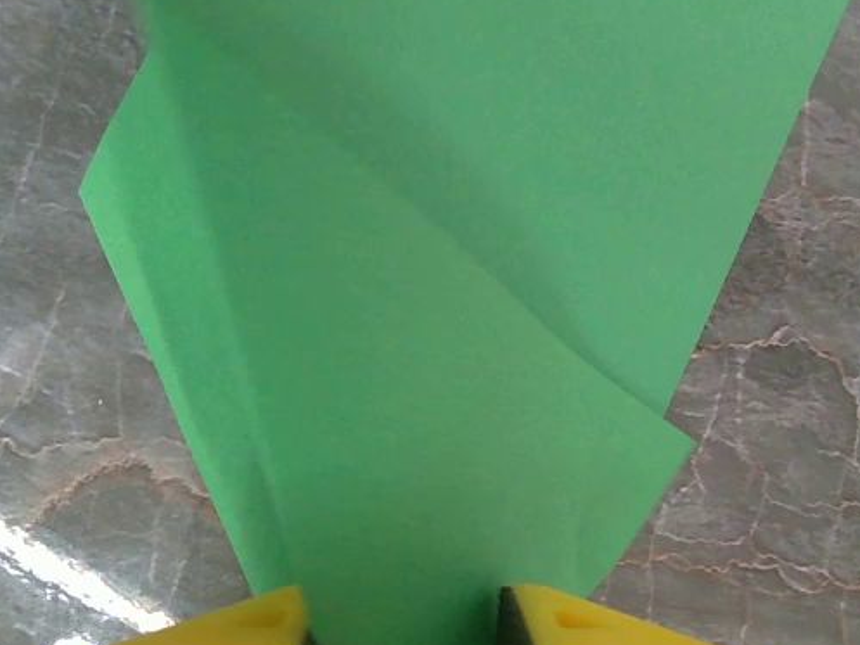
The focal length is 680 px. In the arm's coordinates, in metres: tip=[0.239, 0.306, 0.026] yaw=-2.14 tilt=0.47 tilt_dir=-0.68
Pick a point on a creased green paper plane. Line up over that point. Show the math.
Creased green paper plane: pixel (423, 199)
Where the gripper would land: (423, 613)
Offset right in the image ≈ 0.001 m
Offset up in the image ≈ 0.059 m
Image right, in the arm's axes = (cos(yaw), sin(yaw)) = (cos(-2.14), sin(-2.14)) = (-0.539, -0.842)
Image up, in the arm's axes = (-sin(yaw), cos(yaw)) = (0.842, -0.539)
Move = offset right × image right + offset up × image up = 0.001 × (-0.539, -0.842) + 0.059 × (0.842, -0.539) = (0.049, -0.033) m
Goal = tip + move = (0.239, 0.306) + (0.049, -0.033) = (0.288, 0.273) m
Distance to move = √(0.049² + (-0.033)²) = 0.059 m
Lined up already (within 0.02 m)? 0.059 ≥ 0.02, so no
